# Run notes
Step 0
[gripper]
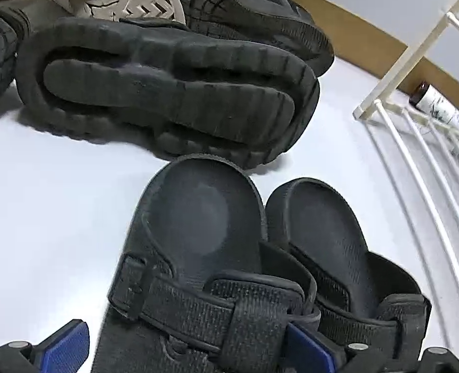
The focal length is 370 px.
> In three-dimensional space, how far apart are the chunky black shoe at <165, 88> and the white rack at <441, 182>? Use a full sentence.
distance from the chunky black shoe at <165, 88> to the white rack at <441, 182> is roughly 40.2 centimeters
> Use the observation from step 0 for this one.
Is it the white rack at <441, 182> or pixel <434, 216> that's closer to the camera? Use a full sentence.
When the white rack at <441, 182> and pixel <434, 216> are compared by distance to the camera, the closer is pixel <434, 216>.
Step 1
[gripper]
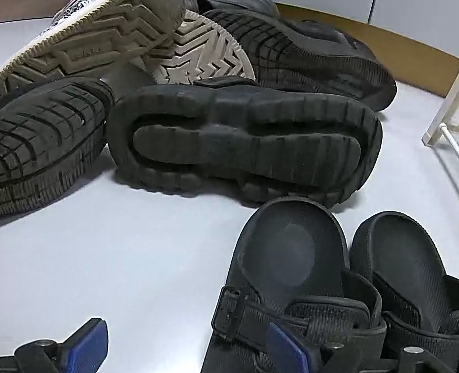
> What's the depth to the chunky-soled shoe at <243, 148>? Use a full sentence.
Along the camera's viewing axis, the chunky-soled shoe at <243, 148> is 33.0 centimeters out.
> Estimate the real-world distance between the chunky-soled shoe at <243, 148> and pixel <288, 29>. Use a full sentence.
From the chunky-soled shoe at <243, 148> to pixel <288, 29> it is 22.8 centimeters.
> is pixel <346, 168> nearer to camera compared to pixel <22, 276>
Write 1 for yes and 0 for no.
0
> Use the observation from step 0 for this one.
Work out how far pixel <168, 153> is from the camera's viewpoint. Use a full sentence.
Pixel <168, 153> sits 32.5 centimeters from the camera.
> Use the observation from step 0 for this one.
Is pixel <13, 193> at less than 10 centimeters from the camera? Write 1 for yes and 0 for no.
0
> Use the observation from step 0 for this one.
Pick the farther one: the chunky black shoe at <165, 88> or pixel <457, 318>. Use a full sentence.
Of the chunky black shoe at <165, 88> and pixel <457, 318>, the one with the larger depth is pixel <457, 318>.
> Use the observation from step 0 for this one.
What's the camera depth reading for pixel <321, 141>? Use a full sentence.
The camera sees pixel <321, 141> at a depth of 42.4 centimeters.
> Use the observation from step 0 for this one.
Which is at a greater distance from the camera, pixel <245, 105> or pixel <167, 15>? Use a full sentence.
As for pixel <245, 105> and pixel <167, 15>, the farther away is pixel <167, 15>.
